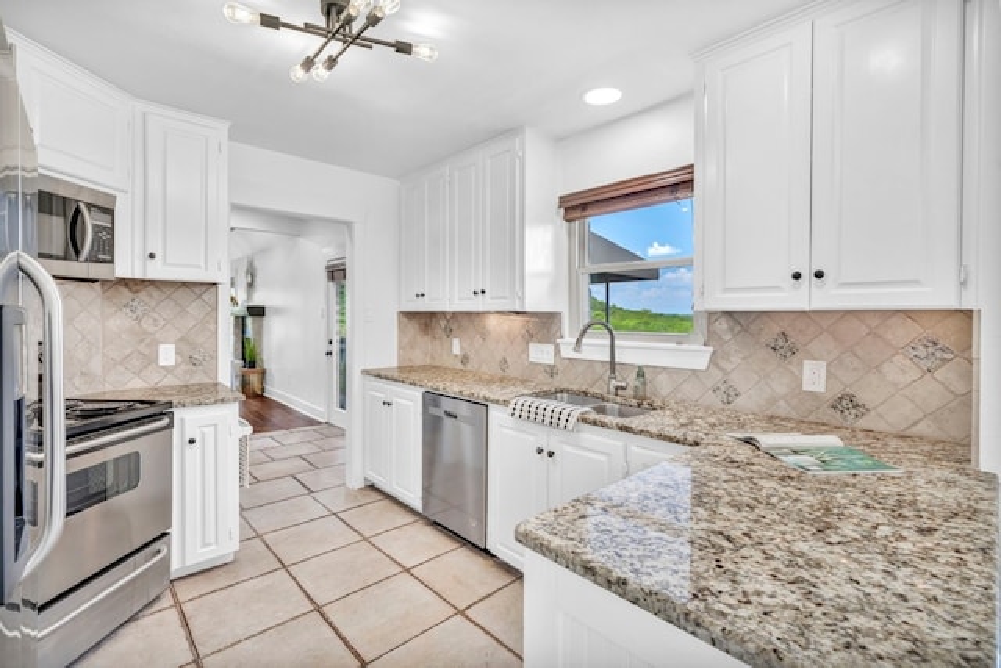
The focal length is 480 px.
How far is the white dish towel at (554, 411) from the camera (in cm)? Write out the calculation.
Edge pixels: (508, 405), (578, 419)
Actual size: about 33.5 cm
Size in pixels = sqrt((578 - 508)^2 + (419 - 405)^2) = 71 px
Depth = focal length * actual size / size in pixels = 480 * 33.5 / 71 = 226.5 cm
